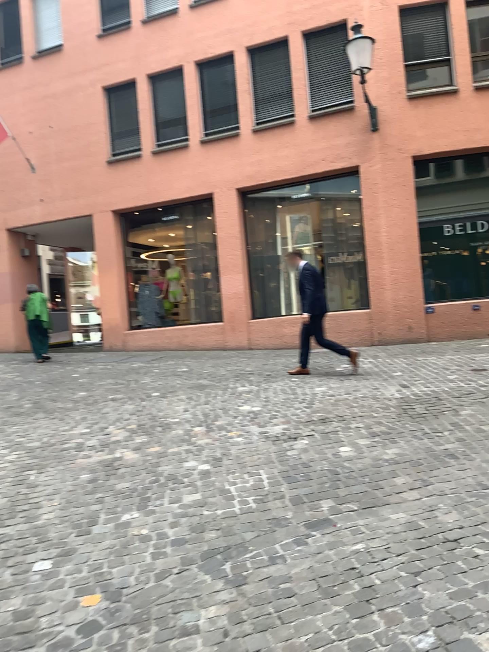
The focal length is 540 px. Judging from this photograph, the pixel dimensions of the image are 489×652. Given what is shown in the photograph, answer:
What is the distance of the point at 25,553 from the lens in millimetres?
2939

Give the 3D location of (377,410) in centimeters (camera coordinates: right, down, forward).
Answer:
(123, 84, 498)

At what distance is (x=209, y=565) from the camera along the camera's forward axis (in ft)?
8.73

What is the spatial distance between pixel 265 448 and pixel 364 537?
5.32 feet

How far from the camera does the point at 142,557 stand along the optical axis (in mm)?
2785

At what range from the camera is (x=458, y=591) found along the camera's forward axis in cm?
213

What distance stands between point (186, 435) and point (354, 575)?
259cm

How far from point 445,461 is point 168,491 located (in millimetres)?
1871

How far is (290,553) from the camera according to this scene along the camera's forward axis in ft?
8.80

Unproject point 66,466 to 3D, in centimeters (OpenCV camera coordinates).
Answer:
(-138, 114, 420)

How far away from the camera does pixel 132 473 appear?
12.9ft

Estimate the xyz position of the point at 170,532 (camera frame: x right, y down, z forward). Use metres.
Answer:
(-0.41, 1.20, 3.04)

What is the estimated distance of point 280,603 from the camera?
225cm

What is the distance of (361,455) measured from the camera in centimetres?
390

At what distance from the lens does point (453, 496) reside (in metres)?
3.06
